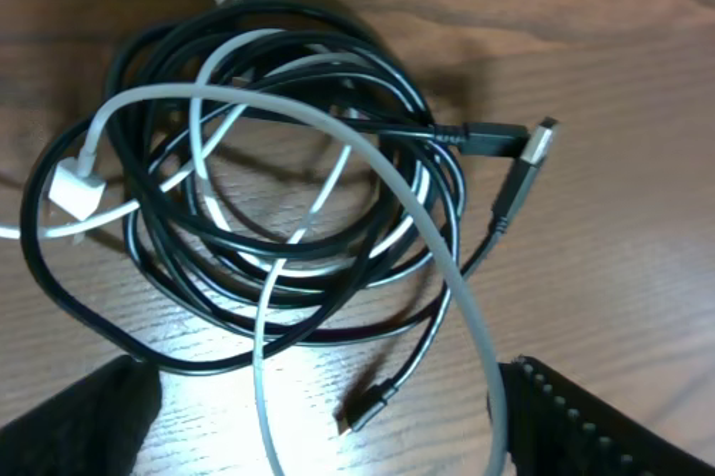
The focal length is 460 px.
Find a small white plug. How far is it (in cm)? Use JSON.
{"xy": [76, 191], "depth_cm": 14.5}
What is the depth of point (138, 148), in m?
0.139
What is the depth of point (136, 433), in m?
0.092
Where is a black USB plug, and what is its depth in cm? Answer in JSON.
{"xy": [529, 163], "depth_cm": 15.9}
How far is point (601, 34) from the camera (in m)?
0.193
